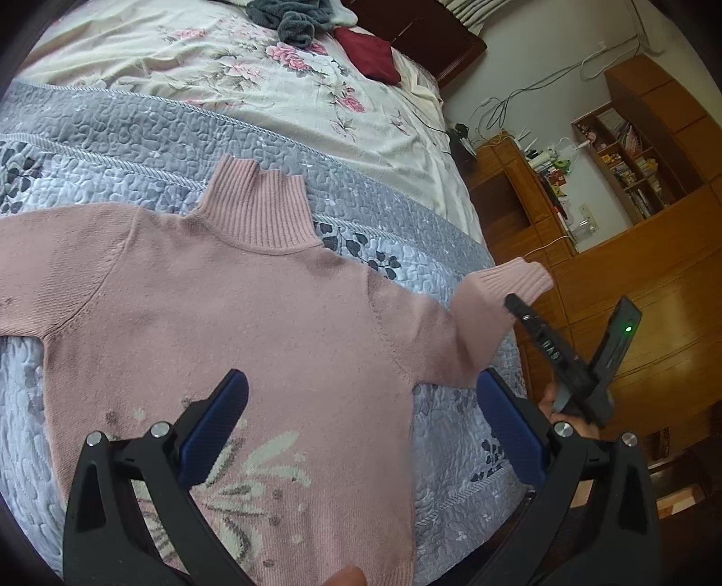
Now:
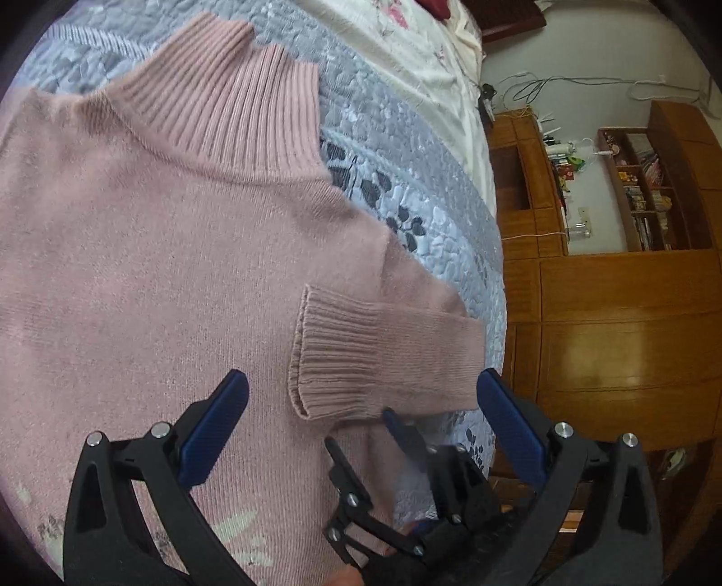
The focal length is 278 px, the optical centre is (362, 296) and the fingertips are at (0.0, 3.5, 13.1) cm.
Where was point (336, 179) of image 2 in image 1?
[328, 244]
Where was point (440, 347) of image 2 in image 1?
[433, 345]
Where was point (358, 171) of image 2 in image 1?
[342, 236]
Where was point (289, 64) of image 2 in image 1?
[285, 180]
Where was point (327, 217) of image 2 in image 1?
[326, 266]
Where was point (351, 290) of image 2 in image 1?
[349, 305]
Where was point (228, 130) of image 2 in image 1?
[262, 227]
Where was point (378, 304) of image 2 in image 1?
[370, 313]
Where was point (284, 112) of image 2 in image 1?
[289, 211]
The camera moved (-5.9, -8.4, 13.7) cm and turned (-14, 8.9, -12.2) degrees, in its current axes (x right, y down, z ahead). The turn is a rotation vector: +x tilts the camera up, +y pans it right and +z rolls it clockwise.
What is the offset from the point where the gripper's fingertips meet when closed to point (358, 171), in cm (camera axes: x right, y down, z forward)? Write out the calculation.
Same point in image 1: (342, 236)
Lens distortion: small
Corrected for the turn = (342, 236) rotated by (14, -8.9, 12.2) degrees = (317, 149)
Parallax in x = 317 - 358 = -41 px
Pixels from centre = 317 - 362 = -45 px
Depth = (focal length * move right - pixels from centre * move ahead) / parallax = (278 * (-5.9) - (-45) * 13.7) / (-41) = (-1640.2 - (-616.5)) / (-41) = -1023.7 / (-41) = 25.0 cm
Right of the camera: about -0.3 cm
Down from the camera: about -12.1 cm
From the fingertips = (right, down, depth) - fingertips = (-0.3, -12.1, 25.0) - (0.0, 3.5, 13.1) = (-0.3, -15.6, 11.9) cm
Between the fingers? no
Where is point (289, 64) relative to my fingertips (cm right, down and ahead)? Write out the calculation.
Same point in image 1: (285, 180)
Lens distortion: too large to triangulate
Depth by eye: about 18.2 cm
Right of the camera: about -6.7 cm
Down from the camera: about -21.4 cm
From the fingertips = (right, down, depth) - fingertips = (-6.7, -21.4, 18.2) - (0.0, 3.5, 13.1) = (-6.7, -24.9, 5.1) cm
Between the fingers? no
